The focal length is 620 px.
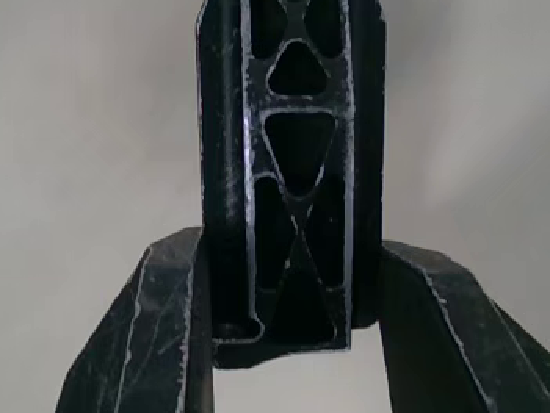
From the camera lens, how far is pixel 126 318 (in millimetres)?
69

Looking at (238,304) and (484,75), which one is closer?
(238,304)

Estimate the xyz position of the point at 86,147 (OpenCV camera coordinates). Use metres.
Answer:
(-0.039, -0.013, 0.127)

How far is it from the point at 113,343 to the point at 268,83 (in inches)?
1.53

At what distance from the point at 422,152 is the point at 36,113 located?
80 millimetres

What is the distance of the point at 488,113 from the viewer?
4.57 inches

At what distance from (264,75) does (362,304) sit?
37mm

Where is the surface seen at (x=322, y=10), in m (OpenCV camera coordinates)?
(0.007, -0.027, 0.081)

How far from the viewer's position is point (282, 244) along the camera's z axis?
0.283 feet

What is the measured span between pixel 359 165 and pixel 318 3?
0.023m

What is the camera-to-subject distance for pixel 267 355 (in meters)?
0.091

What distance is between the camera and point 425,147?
0.117 m

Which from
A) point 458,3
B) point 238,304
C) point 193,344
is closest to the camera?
point 193,344

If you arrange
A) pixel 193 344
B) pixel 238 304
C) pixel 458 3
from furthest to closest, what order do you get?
pixel 458 3, pixel 238 304, pixel 193 344

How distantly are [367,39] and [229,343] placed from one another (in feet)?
0.157

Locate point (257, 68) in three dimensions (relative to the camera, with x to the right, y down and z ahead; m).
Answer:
(-0.002, -0.019, 0.081)

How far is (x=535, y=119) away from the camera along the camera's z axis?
0.116 meters

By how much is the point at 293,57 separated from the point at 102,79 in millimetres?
57

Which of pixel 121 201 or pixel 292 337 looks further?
pixel 121 201

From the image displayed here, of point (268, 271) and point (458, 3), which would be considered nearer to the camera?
point (268, 271)

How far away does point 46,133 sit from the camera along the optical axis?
0.418 ft

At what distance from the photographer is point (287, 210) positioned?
8.5cm

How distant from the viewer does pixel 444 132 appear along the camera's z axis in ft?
0.383
